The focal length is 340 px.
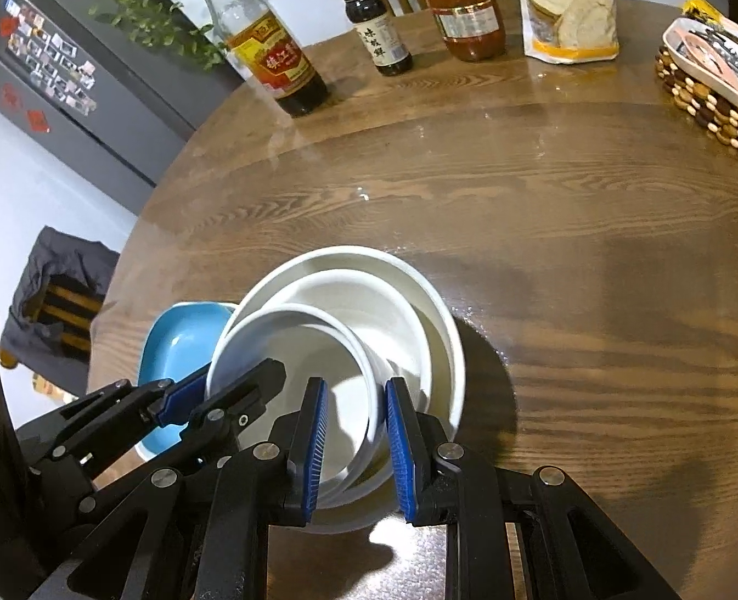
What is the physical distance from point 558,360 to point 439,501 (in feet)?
0.42

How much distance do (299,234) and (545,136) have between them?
22.0 cm

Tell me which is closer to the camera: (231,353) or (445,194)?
(231,353)

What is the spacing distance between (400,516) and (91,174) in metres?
1.93

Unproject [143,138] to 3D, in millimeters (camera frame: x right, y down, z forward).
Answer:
(-881, -641, 1004)

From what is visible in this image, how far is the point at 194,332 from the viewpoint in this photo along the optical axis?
26.3 centimetres

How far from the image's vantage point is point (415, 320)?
5.44 inches

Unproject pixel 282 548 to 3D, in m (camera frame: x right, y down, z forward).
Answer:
(-0.054, 0.163, 0.173)

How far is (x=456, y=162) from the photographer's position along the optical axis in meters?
0.24

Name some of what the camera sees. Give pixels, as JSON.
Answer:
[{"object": "grey fridge", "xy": [76, 89]}]

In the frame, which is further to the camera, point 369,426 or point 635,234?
point 635,234

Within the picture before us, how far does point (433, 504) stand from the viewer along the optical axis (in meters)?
0.07

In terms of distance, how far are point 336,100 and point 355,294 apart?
0.31 m

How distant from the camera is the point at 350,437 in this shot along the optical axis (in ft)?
0.47

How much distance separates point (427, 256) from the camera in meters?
0.22

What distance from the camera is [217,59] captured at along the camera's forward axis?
3.288ft

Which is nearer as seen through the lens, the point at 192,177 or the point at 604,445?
the point at 604,445

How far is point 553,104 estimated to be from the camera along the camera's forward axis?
0.23 meters
